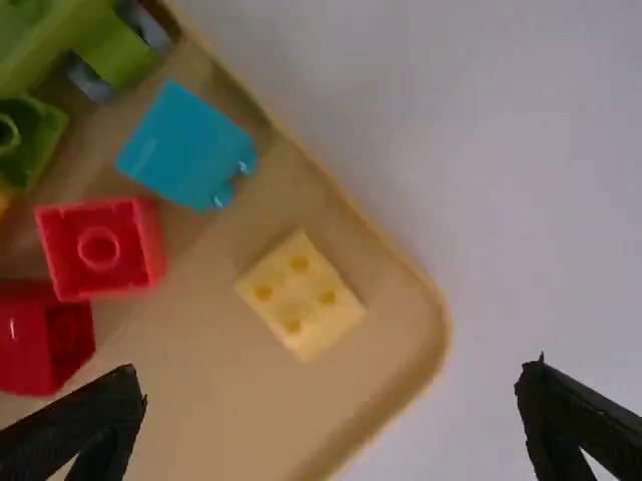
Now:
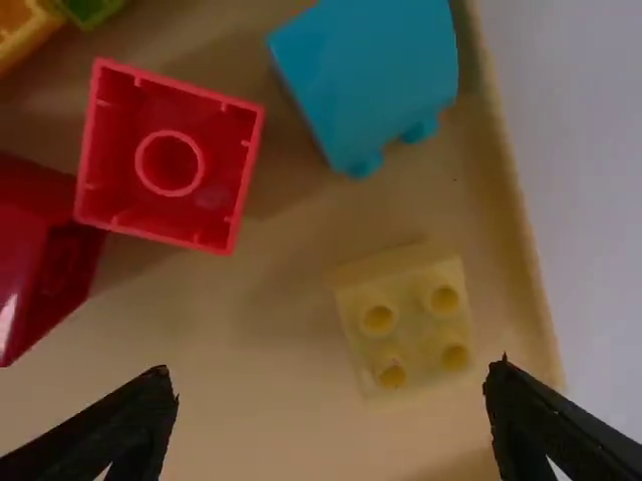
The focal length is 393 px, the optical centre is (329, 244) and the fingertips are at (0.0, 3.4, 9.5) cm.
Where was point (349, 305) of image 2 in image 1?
[246, 292]
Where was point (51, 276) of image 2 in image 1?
[59, 339]
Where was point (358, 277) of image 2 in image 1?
[247, 272]
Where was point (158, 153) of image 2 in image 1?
[92, 246]
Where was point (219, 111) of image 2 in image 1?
[114, 210]
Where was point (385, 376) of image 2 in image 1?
[290, 329]
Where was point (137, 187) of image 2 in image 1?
[87, 269]
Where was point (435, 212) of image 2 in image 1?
[289, 210]
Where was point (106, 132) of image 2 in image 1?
[57, 247]
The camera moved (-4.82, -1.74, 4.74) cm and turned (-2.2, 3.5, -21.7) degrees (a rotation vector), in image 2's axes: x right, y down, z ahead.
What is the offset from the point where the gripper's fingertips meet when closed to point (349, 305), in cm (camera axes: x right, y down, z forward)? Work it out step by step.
Same point in image 1: (246, 292)
Lens distortion: small
Without the rotation = (246, 292) rotated by (2.2, -3.5, 21.7) degrees = (212, 239)
Parallax in x = 212 − 349 = -137 px
Pixels from centre = 212 − 329 = -117 px
Depth = (focal length × move right − pixels from centre × move ahead) ÷ parallax = (393 × (-4.82) − (-117) × 4.74) ÷ (-137) = (-1894.26 − (-554.58)) ÷ (-137) = -1339.68 ÷ (-137) = 9.8 cm
Right of the camera = (x − centre x) × depth ÷ focal length = (349 − 329) × 9.8 ÷ 393 = 0.5 cm
Down from the camera = (y − centre y) × depth ÷ focal length = (305 − 244) × 9.8 ÷ 393 = 1.5 cm
From the fingertips = (right, down, depth) − fingertips = (0.5, 1.5, 9.8) − (0.0, 3.4, 9.5) = (0.5, -1.9, 0.3) cm
Between the fingers? maybe
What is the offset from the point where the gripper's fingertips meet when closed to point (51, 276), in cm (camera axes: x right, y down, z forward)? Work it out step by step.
Same point in image 1: (59, 339)
Lens distortion: small
Without the rotation = (59, 339) rotated by (2.2, -3.5, 21.7) degrees = (9, 212)
Parallax in y = 212 − 276 = -64 px
Pixels from centre = 212 − 244 = -32 px
Depth = (focal length × move down − pixels from centre × move ahead) ÷ parallax = (393 × (-1.74) − (-32) × 4.74) ÷ (-64) = (-683.82 − (-151.68)) ÷ (-64) = -532.14 ÷ (-64) = 8.3 cm
Right of the camera = (x − centre x) × depth ÷ focal length = (51 − 329) × 8.3 ÷ 393 = -5.9 cm
Down from the camera = (y − centre y) × depth ÷ focal length = (276 − 244) × 8.3 ÷ 393 = 0.7 cm
From the fingertips = (right, down, depth) − fingertips = (-5.9, 0.7, 8.3) − (0.0, 3.4, 9.5) = (-5.9, -2.7, -1.2) cm
Between the fingers? no
